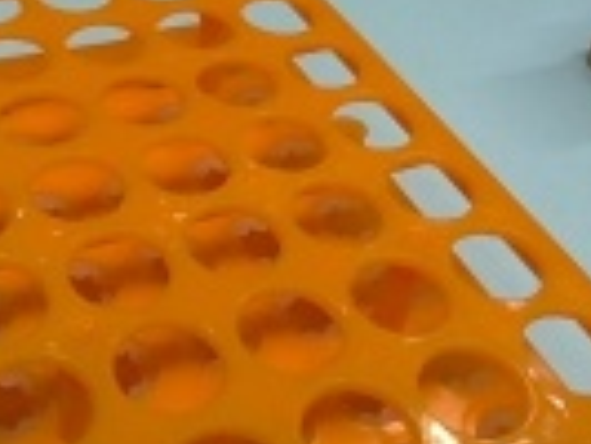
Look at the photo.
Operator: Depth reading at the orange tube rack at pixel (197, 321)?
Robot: Roughly 0.164 metres.
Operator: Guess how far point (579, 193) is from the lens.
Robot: Roughly 0.286 metres.
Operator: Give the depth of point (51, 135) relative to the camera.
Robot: Roughly 0.200 metres.
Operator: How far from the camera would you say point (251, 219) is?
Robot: Roughly 0.186 metres.
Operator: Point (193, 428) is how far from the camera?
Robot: Roughly 0.149 metres.
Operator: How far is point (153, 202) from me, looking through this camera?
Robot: Roughly 0.183 metres.
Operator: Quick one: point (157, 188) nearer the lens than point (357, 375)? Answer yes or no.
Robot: No.
